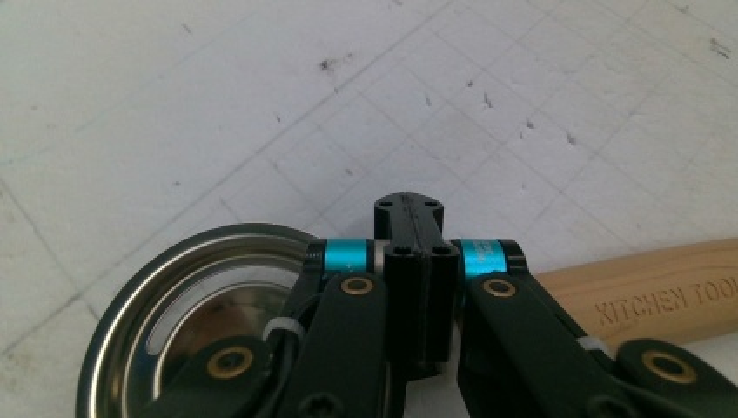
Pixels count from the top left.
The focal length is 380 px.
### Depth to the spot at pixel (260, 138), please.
12.7 centimeters, roughly.

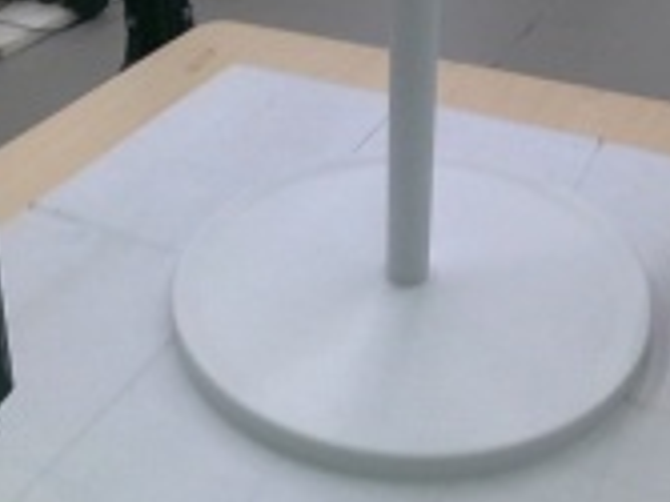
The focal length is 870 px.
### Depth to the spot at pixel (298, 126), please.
52.5 centimeters, roughly.

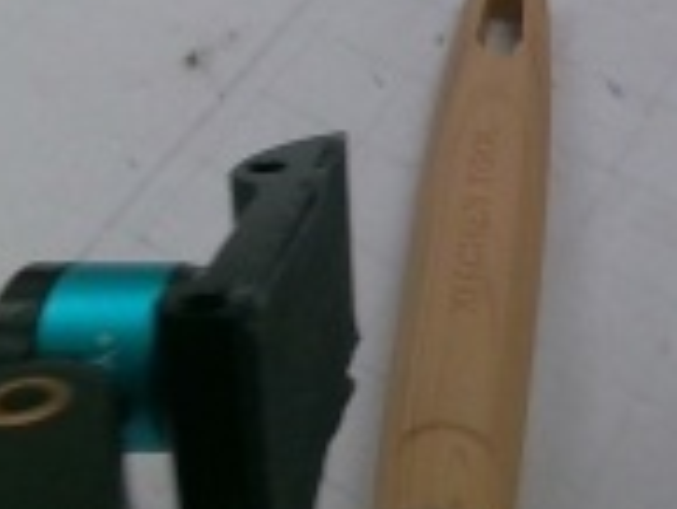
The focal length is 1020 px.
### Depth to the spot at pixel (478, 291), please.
16.7 centimeters, roughly.

